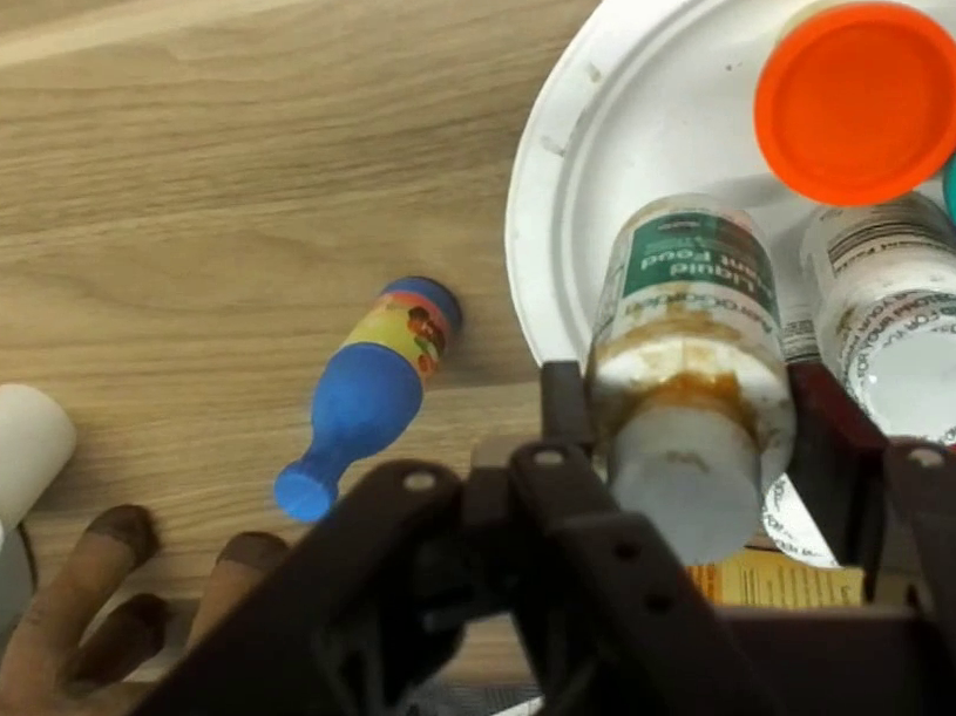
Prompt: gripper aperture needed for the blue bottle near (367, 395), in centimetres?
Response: Best guess: 3.1 cm.

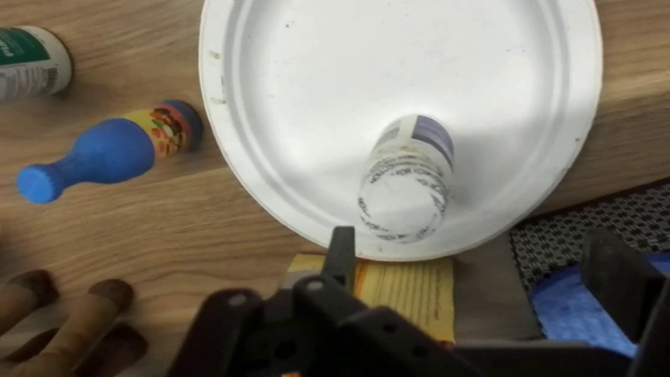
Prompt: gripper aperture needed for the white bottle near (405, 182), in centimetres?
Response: Best guess: 3.7 cm.

